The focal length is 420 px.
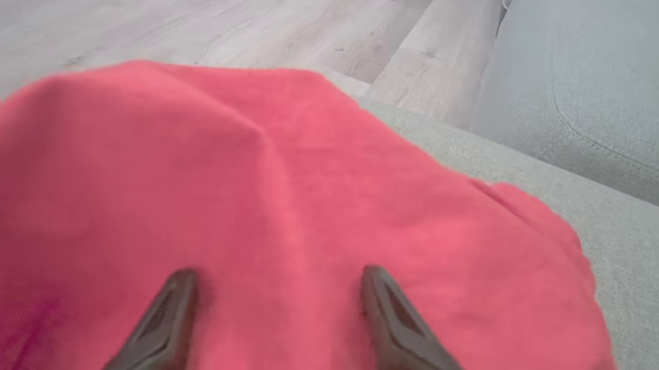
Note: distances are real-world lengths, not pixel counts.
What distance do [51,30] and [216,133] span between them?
1308mm

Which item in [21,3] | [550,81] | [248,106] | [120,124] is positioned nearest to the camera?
[120,124]

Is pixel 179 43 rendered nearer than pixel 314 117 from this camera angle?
No

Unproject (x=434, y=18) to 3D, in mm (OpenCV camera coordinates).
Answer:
(387, -620, 1726)

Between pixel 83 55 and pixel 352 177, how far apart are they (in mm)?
1166

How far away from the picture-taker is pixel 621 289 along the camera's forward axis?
244 mm

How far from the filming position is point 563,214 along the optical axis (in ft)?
0.972

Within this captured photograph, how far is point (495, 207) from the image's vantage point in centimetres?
11.9

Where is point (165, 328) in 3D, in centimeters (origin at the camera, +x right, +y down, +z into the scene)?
(-3.3, 2.9, 7.8)

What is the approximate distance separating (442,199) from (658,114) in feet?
1.704

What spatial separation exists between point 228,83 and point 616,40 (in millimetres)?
728

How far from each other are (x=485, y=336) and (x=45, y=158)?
110 mm

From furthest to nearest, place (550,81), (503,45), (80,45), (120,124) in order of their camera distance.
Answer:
(80,45), (503,45), (550,81), (120,124)

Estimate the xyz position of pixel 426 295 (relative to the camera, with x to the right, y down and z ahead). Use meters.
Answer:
(0.024, 0.027, 0.103)

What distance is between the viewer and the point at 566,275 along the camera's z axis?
0.114m

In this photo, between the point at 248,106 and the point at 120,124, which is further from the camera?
the point at 248,106

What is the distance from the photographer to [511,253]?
0.368 feet

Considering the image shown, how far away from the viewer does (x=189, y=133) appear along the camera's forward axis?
0.097m

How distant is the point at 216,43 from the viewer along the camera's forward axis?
3.996 feet

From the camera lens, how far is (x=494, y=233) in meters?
0.114

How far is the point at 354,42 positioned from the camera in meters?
1.400

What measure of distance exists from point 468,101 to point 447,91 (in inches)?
2.69

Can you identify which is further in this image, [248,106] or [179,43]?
[179,43]
